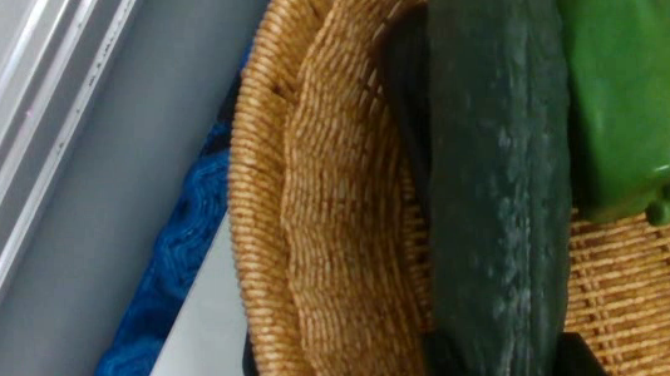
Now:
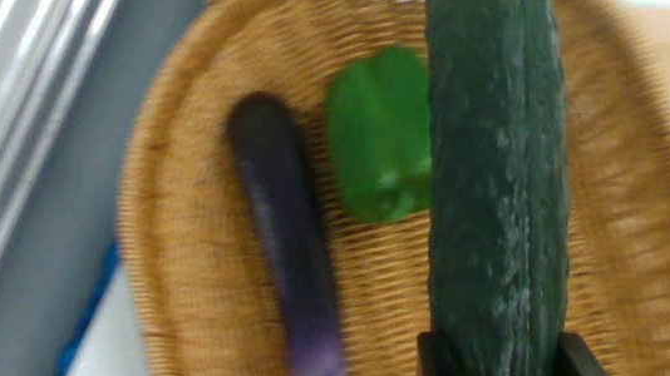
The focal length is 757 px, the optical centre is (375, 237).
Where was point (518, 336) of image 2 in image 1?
moved
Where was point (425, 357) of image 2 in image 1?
on the gripper
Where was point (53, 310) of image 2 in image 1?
[86, 308]
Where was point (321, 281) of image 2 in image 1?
hidden
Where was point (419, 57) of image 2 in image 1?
out of view
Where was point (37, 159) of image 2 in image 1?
[72, 118]
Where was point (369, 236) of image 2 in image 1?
[588, 235]
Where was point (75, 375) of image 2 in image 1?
out of view
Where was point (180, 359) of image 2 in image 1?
out of view
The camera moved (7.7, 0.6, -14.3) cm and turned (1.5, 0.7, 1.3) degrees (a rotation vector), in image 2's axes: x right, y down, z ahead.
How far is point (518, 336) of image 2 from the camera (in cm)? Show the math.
In image 1: it moved, so can't triangulate
Estimated depth ~ 15.5 cm
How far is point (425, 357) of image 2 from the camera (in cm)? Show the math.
In image 1: it moves with the camera, so can't triangulate
Estimated depth ~ 15.8 cm
